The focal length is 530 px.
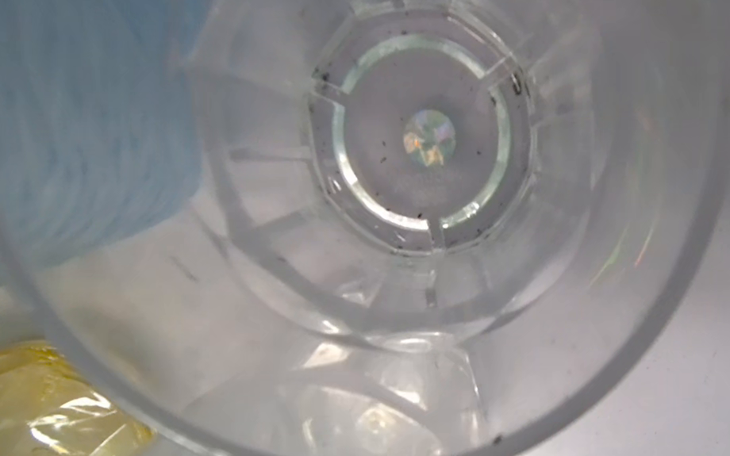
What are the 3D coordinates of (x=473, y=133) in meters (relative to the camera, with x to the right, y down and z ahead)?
(0.030, -0.023, 0.144)

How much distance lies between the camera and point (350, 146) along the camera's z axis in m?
0.15

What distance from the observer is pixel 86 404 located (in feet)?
0.55

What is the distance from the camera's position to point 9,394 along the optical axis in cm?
17.1

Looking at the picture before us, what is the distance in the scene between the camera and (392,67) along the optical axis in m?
0.15

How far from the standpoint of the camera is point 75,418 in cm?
17.0

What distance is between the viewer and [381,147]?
0.15 metres

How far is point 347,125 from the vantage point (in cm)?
15.1

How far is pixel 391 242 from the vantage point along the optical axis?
0.15 meters

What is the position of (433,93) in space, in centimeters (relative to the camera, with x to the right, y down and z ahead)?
(1.9, -3.3, 14.6)

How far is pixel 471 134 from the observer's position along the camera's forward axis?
144mm

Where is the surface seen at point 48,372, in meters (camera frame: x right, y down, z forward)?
(-0.082, 0.038, 0.169)
